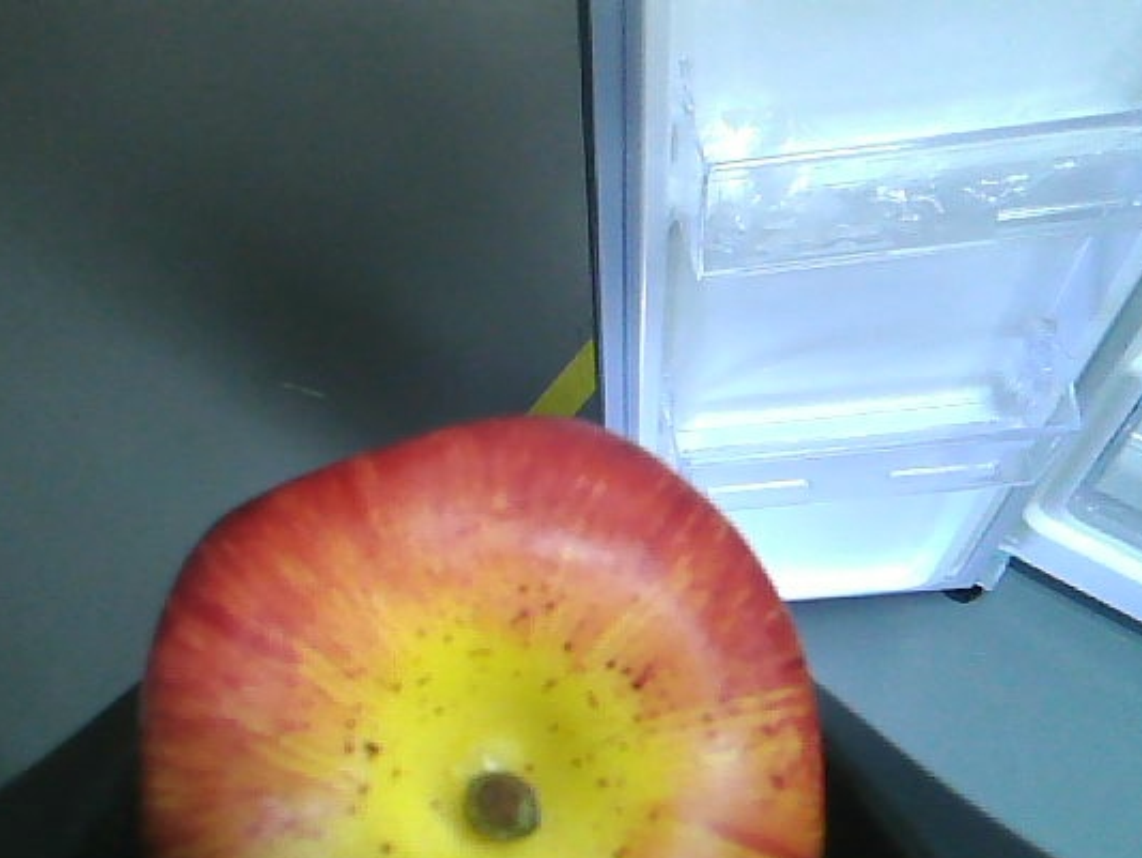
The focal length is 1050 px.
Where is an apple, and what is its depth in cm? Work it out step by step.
Location: (482, 747)
Endpoints: (142, 722), (815, 722)
Size in pixels = 815 − 142 = 673 px
Physical size ≈ 6.1 cm
Depth = focal length × physical size ÷ size in pixels = 1050 × 6.1 ÷ 673 = 9.5 cm
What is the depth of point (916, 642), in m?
1.15
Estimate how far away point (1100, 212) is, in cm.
56.7
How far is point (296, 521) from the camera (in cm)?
9.9
